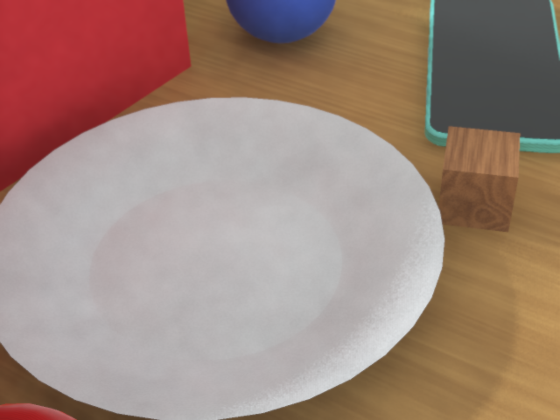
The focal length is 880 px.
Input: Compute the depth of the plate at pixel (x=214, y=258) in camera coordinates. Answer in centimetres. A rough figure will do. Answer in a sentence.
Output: From the viewpoint of this photo, the plate at pixel (x=214, y=258) is 38 cm away.
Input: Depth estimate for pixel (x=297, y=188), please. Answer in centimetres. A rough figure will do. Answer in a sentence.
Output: Pixel (x=297, y=188) lies at roughly 41 cm from the camera.
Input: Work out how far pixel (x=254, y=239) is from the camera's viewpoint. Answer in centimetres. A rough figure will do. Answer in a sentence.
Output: Pixel (x=254, y=239) is at a depth of 39 cm.
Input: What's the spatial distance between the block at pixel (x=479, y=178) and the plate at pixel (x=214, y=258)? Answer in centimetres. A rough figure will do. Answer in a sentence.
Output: The distance of the block at pixel (x=479, y=178) from the plate at pixel (x=214, y=258) is about 12 cm.
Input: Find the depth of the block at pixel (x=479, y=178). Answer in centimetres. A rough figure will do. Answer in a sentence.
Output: From the lens, the block at pixel (x=479, y=178) is about 38 cm away.
